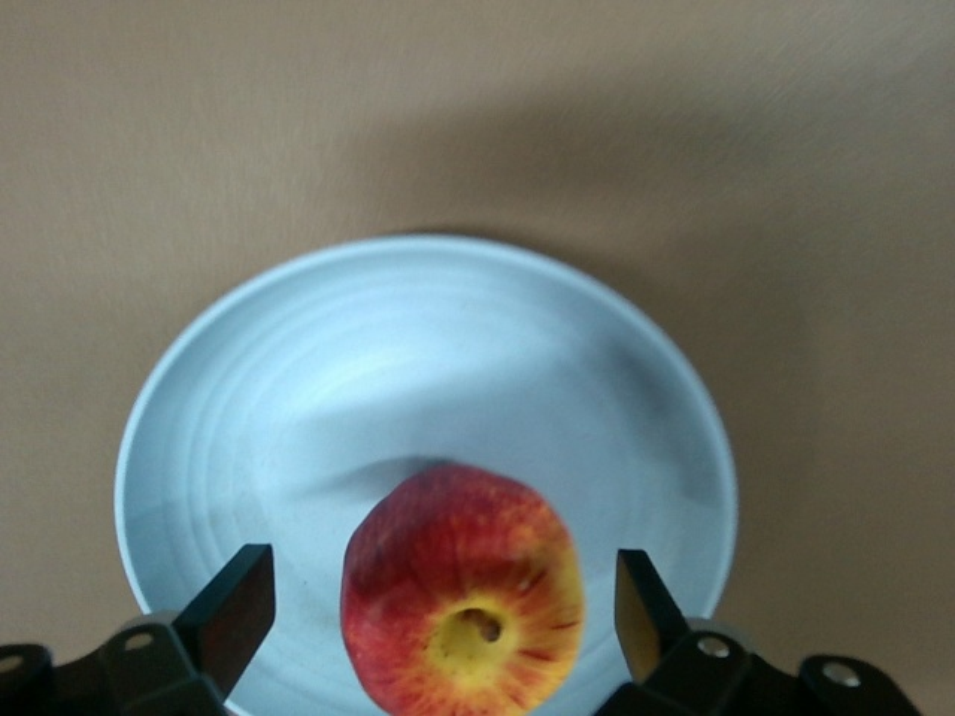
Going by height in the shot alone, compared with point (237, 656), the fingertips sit higher.
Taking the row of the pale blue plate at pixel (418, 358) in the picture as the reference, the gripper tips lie below it.
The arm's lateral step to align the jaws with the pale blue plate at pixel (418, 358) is 1.1 centimeters to the left.
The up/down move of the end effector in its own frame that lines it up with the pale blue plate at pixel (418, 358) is 6.2 centimeters up.
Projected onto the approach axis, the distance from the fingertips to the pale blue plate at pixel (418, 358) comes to 3.1 centimeters.
